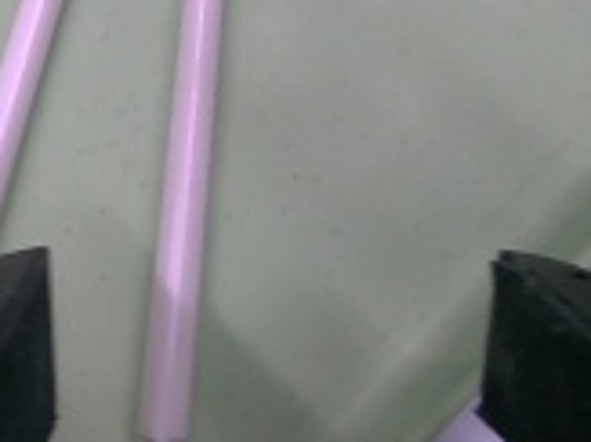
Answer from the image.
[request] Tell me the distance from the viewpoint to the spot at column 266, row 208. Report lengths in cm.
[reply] Roughly 13cm.
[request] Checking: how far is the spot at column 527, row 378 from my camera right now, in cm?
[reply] Roughly 9cm.
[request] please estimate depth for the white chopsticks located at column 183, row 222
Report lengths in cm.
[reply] Roughly 13cm.
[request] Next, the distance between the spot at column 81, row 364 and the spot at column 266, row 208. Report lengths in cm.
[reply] Roughly 4cm.
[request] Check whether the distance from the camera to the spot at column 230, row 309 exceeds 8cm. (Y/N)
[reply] Y.
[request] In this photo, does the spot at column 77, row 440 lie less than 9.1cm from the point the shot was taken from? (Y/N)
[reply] N.
